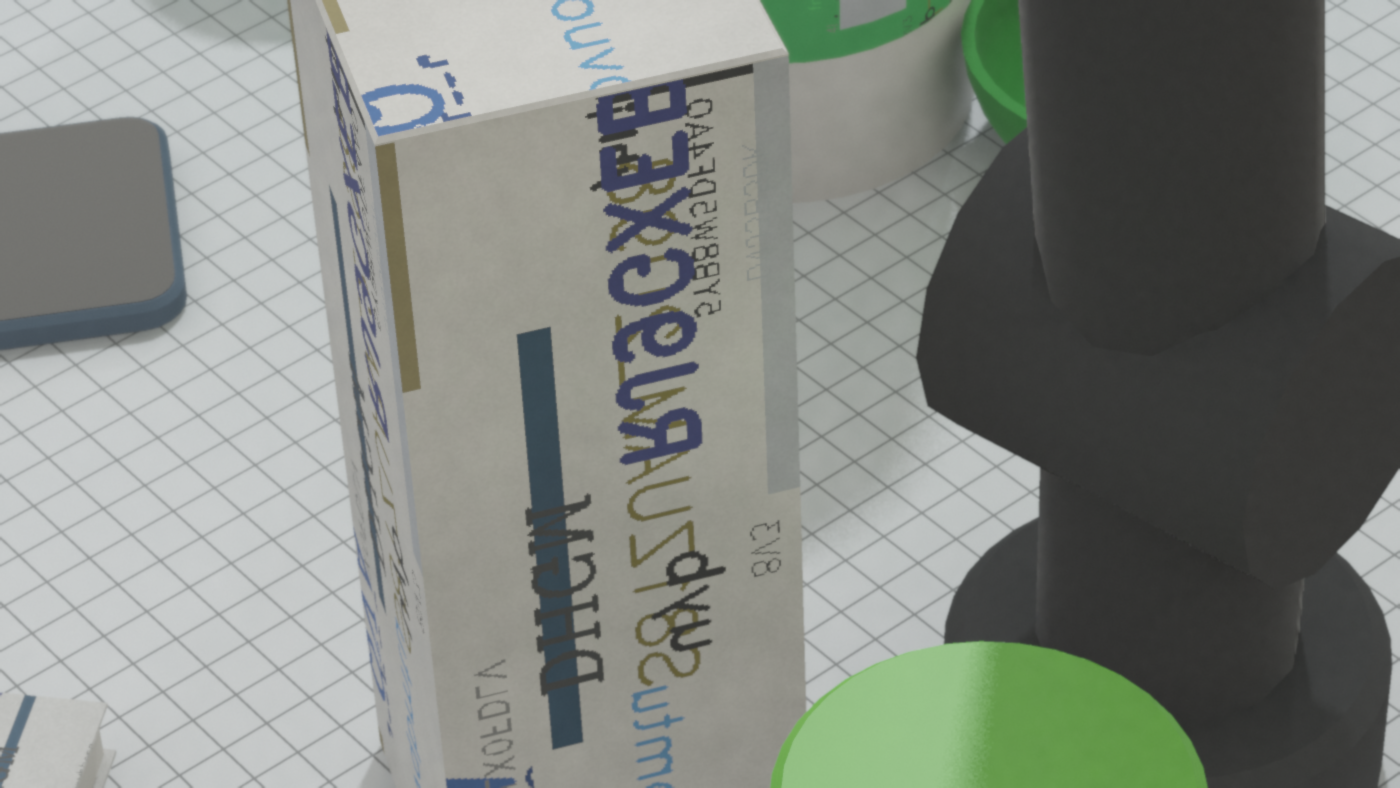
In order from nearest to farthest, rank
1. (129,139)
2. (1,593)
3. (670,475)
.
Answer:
(670,475) < (1,593) < (129,139)

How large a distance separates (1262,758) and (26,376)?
299 mm

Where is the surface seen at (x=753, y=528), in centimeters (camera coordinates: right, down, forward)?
(0.9, 2.3, 73.3)

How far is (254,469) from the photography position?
901mm

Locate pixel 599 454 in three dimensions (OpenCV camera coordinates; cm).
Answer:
(-1.7, 1.0, 71.1)

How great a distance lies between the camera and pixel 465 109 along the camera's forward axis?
0.659 m

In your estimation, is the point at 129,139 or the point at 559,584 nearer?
the point at 559,584

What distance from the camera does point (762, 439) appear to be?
720mm

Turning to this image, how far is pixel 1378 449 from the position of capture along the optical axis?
0.757m

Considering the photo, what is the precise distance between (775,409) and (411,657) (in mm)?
89

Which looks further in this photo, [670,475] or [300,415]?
[300,415]

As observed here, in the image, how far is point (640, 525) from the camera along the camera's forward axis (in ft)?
2.377

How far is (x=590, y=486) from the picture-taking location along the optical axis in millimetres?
715

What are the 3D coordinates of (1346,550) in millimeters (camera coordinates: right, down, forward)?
(133, 32, 871)

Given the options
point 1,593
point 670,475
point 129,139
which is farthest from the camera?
point 129,139

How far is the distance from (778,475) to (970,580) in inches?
4.11

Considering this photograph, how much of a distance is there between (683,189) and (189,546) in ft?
0.785

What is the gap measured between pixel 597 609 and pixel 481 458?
45mm

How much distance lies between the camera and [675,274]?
690 millimetres

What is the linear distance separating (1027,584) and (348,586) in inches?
5.80

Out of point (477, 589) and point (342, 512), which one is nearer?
point (477, 589)

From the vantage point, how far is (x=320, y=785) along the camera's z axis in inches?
32.77

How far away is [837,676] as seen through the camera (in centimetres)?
85.0
